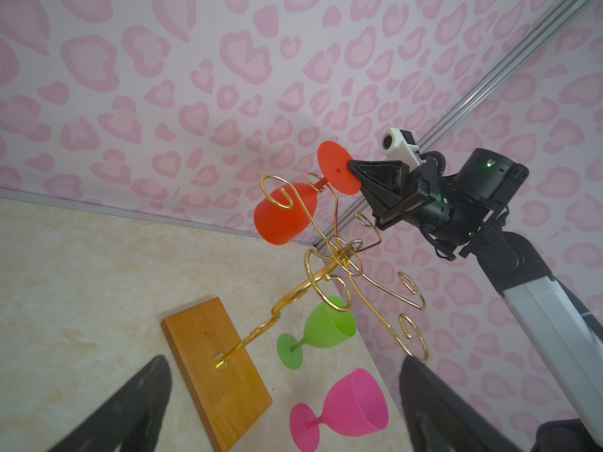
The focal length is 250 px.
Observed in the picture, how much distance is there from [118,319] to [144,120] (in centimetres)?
31.8

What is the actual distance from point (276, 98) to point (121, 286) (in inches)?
17.30

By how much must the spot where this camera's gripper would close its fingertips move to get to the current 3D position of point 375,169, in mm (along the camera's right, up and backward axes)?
(110, 125, -272)

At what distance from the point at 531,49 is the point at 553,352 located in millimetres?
728

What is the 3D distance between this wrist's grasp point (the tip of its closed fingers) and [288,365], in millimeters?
523

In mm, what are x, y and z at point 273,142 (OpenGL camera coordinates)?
(-69, 183, -587)

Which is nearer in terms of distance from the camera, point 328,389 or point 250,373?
point 250,373

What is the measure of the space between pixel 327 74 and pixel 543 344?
52.5 centimetres

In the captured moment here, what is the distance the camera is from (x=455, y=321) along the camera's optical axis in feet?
2.412

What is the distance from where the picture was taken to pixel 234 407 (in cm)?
40.7

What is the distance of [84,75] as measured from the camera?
345 mm

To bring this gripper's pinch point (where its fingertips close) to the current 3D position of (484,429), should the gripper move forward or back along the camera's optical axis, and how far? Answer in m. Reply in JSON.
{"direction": "back", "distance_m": 0.030}

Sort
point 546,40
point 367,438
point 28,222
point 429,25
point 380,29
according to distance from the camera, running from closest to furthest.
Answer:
point 28,222, point 380,29, point 429,25, point 367,438, point 546,40

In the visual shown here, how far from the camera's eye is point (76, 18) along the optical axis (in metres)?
0.303

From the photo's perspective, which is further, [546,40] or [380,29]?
[546,40]

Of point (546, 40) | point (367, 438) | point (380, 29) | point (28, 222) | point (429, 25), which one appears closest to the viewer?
point (28, 222)

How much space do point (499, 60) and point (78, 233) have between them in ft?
3.464

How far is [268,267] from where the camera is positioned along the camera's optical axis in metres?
0.714

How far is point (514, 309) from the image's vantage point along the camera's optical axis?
0.334m

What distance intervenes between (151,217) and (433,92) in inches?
30.40

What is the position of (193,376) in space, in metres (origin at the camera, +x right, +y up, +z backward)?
(-0.173, -0.224, -0.390)

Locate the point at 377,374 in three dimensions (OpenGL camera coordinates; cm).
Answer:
(21.8, -40.7, -75.8)

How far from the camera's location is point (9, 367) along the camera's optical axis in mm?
273

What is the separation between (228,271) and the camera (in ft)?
1.994

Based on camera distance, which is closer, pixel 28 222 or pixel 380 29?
pixel 28 222

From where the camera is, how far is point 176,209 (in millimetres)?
595

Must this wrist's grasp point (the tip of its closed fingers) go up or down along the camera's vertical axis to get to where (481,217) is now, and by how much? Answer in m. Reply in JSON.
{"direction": "up", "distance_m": 0.063}
